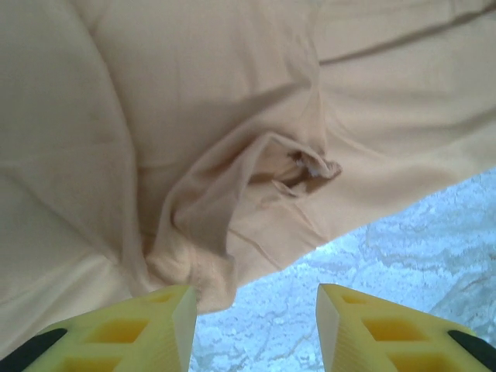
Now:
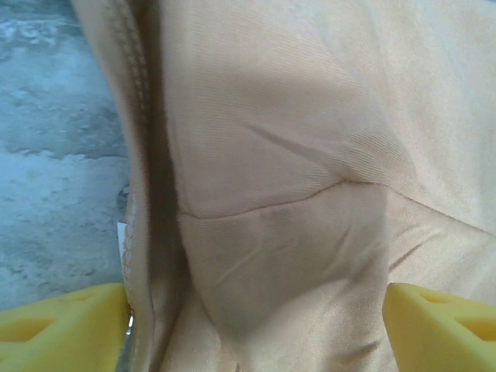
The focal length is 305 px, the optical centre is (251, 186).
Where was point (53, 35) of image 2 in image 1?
out of view
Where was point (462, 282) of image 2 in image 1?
[251, 68]
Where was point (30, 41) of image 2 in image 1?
out of view
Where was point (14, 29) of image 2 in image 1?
out of view
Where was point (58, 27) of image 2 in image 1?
out of view
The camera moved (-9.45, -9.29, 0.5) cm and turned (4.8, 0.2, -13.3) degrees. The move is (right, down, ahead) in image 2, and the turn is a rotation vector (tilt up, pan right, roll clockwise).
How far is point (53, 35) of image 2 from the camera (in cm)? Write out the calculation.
In image 1: out of view, so can't triangulate
Depth by eye ≈ 7.8 cm
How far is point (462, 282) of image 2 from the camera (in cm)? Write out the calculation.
In image 1: (251, 68)
Lens distortion: small
Corrected for the turn = (251, 68) rotated by (-4.8, -0.2, 13.3) degrees = (273, 99)
Shift in x = 273 - 462 = -189 px
Pixels from centre = 273 - 251 = 22 px
Depth = (focal length × move right - pixels from centre × move ahead) / shift = (305 × (-9.45) - 22 × 0.5) / (-189) = (-2882.25 - 11) / (-189) = -2893.25 / (-189) = 15.3 cm
